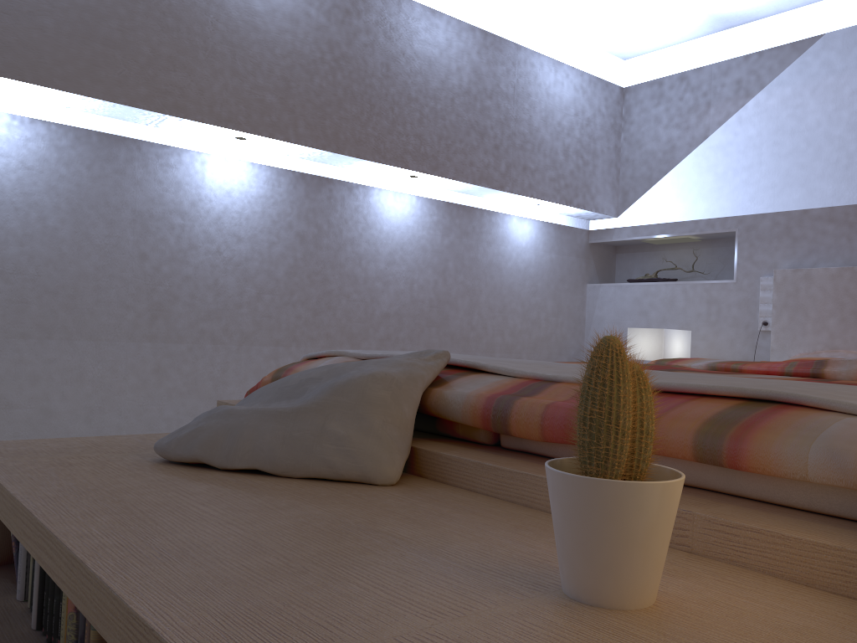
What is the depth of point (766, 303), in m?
3.935
